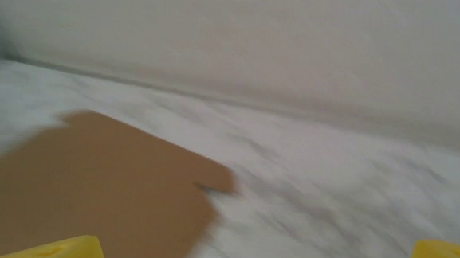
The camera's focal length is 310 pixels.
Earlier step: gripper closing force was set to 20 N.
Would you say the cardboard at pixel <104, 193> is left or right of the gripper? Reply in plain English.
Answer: The side of the gripper that the cardboard at pixel <104, 193> is on is the left.
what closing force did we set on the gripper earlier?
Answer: 20 N
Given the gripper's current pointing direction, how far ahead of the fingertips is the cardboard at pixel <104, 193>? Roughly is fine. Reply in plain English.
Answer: Along the tool axis, the cardboard at pixel <104, 193> sits beyond the tool tip by 10 in.
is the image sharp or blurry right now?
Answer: It's blurry, with soft edges throughout.
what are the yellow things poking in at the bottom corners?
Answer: They look like the tips of the gripper's own fingers.
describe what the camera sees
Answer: A blurry view of a flat brown piece that looks like cardboard on a white, grey-veined marble-look surface by a pale wall, with yellow gripper tips at the bottom corners.
